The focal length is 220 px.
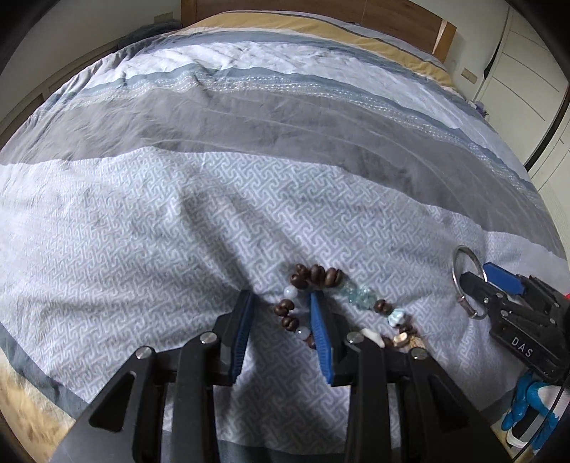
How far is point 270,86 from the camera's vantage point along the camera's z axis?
0.226 m

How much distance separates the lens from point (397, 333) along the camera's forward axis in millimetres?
97

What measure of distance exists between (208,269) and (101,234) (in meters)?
0.078

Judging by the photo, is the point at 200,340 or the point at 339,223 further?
the point at 339,223

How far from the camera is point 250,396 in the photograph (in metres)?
0.075

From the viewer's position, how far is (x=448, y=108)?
14.86 inches

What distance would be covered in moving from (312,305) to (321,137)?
0.133 metres

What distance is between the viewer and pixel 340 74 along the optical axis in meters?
0.313

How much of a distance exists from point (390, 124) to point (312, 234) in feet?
0.656

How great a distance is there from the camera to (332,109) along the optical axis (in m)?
0.206

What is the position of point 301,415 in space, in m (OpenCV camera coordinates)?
(0.008, 0.077, 0.073)

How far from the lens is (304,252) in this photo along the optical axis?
4.41 inches

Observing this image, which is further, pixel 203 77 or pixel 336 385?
pixel 203 77

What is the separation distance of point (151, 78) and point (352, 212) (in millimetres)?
390

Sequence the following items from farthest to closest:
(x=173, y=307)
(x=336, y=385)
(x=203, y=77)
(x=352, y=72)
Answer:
(x=352, y=72) → (x=203, y=77) → (x=173, y=307) → (x=336, y=385)

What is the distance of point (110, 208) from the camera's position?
110mm

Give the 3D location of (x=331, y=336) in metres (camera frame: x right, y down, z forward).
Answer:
(0.019, 0.037, 0.076)
